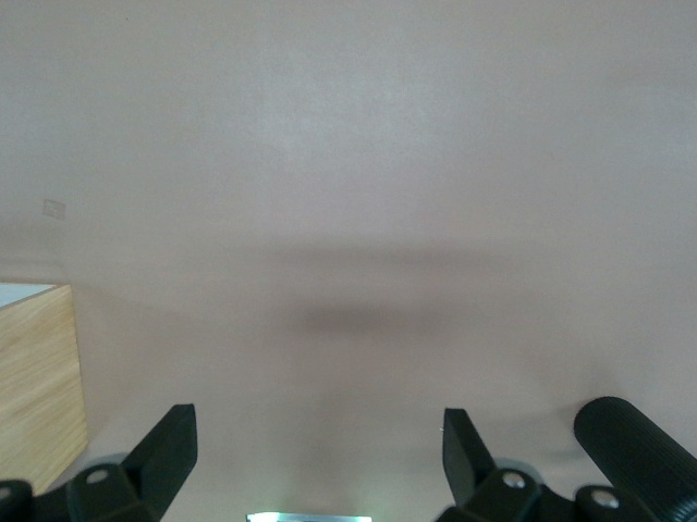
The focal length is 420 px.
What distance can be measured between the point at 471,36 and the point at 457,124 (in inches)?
4.07

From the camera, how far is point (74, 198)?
555 mm

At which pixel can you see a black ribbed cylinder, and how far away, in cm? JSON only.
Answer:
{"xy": [637, 458], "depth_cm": 49.0}

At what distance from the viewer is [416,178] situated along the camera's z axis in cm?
54.3

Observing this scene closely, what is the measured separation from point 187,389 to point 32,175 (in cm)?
35.7

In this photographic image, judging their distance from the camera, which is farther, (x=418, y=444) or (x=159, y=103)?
(x=418, y=444)

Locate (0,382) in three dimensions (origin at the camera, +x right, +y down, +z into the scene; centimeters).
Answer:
(-39.8, 13.6, 47.4)

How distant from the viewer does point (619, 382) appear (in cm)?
60.0

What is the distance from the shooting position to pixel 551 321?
1.910 ft

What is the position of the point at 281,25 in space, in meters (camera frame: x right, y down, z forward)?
(-0.085, -0.288, 0.507)

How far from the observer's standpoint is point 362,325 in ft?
1.925

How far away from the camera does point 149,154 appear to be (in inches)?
21.33

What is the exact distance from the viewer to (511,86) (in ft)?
1.700

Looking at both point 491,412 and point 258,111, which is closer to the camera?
point 258,111

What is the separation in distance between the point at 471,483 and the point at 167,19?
23.19 inches

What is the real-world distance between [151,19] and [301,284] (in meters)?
0.376

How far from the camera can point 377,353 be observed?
0.596m
